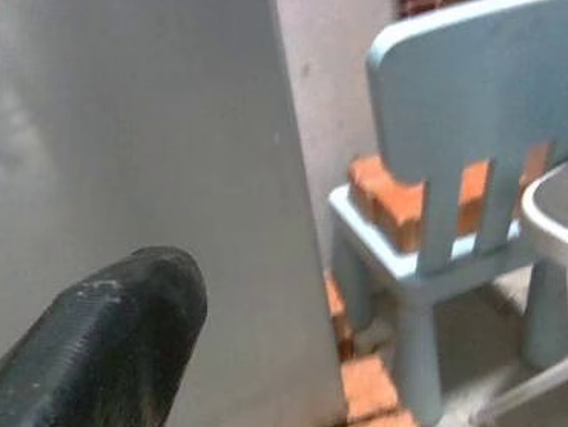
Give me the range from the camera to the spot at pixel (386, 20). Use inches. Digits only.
38.3

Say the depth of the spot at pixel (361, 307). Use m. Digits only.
1.120

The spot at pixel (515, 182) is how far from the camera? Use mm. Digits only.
766

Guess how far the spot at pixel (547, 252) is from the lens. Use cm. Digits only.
69.1

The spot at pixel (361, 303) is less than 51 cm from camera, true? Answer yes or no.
No

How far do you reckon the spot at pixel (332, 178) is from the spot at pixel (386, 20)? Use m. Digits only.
0.276

